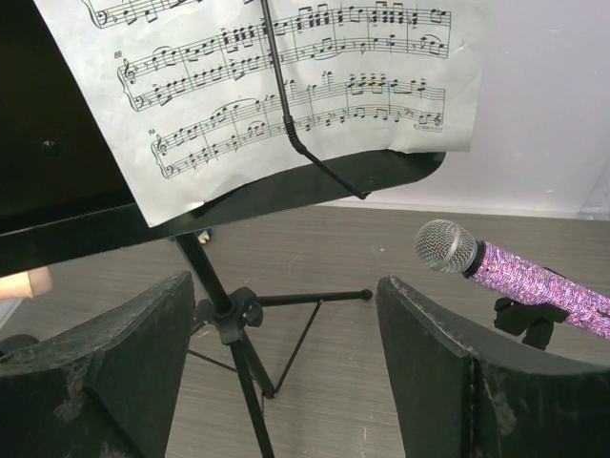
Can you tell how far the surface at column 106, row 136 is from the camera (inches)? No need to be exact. 8
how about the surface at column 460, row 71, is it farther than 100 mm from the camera yes
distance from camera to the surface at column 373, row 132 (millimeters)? 256
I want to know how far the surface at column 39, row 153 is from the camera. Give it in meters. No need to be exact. 0.23
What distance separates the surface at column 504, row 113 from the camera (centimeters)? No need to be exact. 67
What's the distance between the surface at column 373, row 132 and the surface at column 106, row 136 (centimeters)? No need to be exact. 15
